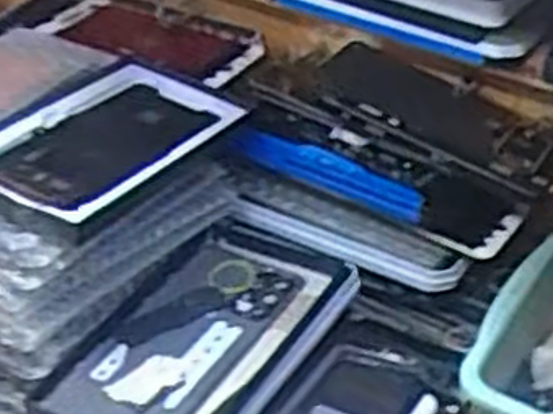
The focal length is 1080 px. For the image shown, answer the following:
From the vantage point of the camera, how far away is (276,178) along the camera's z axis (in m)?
0.708

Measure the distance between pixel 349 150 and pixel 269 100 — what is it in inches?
2.41

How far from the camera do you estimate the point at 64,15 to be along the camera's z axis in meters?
0.762

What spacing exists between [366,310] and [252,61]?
7.12 inches

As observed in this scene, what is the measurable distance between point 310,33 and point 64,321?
26.9 centimetres

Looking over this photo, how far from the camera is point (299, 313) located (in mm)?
642

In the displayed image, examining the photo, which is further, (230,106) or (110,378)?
(230,106)

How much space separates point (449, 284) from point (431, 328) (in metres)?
0.037

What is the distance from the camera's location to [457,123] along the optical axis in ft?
2.224

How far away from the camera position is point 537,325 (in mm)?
665

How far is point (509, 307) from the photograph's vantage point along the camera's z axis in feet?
2.130

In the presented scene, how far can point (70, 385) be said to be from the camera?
1.919 ft

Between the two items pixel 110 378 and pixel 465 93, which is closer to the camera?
pixel 110 378

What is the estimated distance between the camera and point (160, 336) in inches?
24.33

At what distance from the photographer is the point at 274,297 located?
0.645m

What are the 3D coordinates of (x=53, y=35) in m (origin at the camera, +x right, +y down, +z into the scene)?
(-0.145, -0.113, 0.726)

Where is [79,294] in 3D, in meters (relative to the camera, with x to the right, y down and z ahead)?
(-0.105, 0.046, 0.602)

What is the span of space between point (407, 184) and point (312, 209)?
6.9 cm

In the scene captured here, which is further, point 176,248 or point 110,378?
point 176,248

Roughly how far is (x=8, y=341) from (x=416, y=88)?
0.292 metres

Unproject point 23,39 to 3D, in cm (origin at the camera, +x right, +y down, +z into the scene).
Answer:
(-16.2, -10.9, 72.0)
